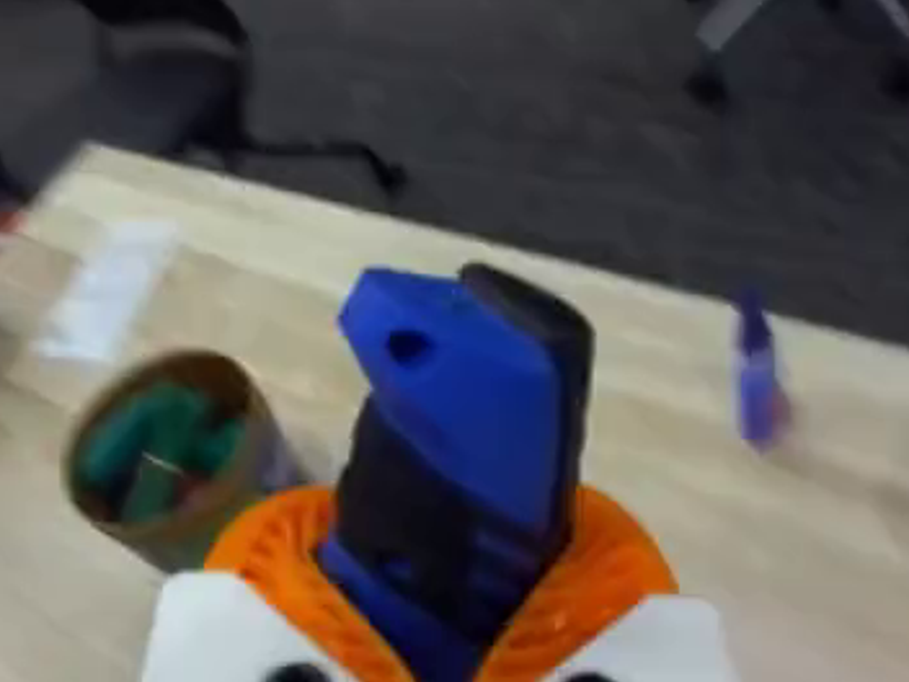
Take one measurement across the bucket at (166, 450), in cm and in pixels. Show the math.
Actual span ≈ 13.4 cm
Edge pixels: (93, 525), (256, 390)
Span in the image = √((256 − 93)² + (525 − 390)²) = 212 px
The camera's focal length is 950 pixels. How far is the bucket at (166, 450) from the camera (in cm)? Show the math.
Depth = focal length × actual span / span in the image = 950 × 13.4 / 212 = 60.0 cm
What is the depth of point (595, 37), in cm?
235.0
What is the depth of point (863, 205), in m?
1.807
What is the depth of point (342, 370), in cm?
71.5
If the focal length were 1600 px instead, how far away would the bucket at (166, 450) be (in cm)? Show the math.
Depth = focal length × actual span / span in the image = 1600 × 13.4 / 212 = 101.1 cm
